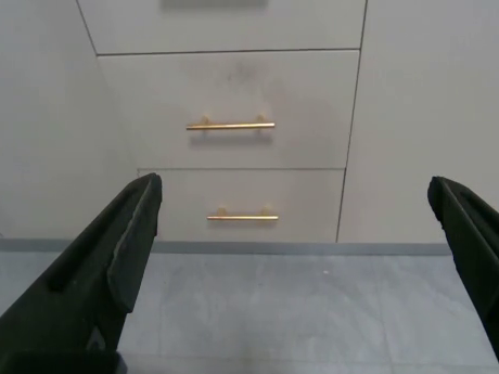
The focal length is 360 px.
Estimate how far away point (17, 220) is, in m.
0.82
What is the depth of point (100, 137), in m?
0.64
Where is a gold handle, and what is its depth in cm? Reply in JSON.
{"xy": [204, 125], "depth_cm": 59.2}
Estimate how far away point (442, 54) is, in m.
0.50
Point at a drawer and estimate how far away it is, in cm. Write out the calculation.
Pixel: (291, 87)
Opposite edges: (121, 110), (352, 109)
Span in pixels = sqrt((352 - 121)**2 + (110 - 109)**2) = 231 px
Real span ~ 38.2 cm
Distance = focal length * real span / span in pixels = 360 * 38.2 / 231 = 59.5 cm
